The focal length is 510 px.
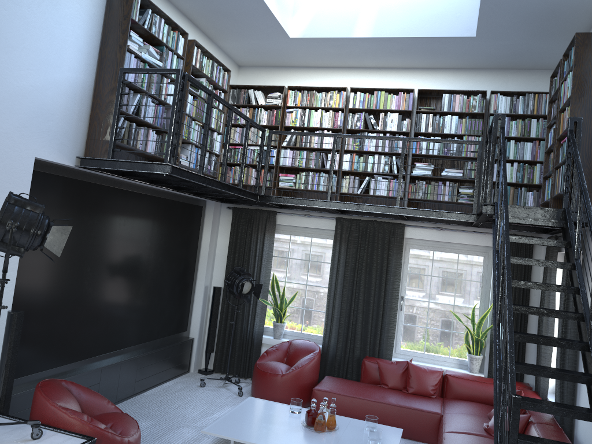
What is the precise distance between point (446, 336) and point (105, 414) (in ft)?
14.3

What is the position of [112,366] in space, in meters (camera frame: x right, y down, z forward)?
(-1.96, 1.76, 5.47)

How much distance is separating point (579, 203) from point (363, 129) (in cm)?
339

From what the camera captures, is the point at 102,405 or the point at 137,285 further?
the point at 137,285

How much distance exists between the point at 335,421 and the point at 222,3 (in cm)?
455

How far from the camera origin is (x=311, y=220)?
7.22 m

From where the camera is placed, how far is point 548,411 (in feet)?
10.1

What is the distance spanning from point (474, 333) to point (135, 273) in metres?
4.07

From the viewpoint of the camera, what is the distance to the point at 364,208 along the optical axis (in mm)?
6093

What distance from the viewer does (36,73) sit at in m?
4.09

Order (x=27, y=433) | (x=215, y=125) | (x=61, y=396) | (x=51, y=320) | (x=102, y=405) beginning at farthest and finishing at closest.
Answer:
1. (x=215, y=125)
2. (x=51, y=320)
3. (x=102, y=405)
4. (x=61, y=396)
5. (x=27, y=433)

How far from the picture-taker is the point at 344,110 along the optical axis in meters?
6.95

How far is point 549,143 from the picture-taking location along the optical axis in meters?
5.65

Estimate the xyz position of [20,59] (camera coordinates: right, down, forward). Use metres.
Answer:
(-2.12, -1.09, 3.94)

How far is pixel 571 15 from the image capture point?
16.8 feet

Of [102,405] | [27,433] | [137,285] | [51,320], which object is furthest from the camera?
[137,285]

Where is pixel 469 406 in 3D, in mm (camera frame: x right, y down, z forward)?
(1923, 2273, 5690)

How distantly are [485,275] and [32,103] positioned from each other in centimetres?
549

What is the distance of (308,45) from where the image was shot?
665 cm

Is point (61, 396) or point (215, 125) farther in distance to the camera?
point (215, 125)

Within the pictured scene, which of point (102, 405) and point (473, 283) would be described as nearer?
point (102, 405)

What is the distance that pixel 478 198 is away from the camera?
6625 mm

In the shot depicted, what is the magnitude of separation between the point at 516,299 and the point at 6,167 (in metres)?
5.62
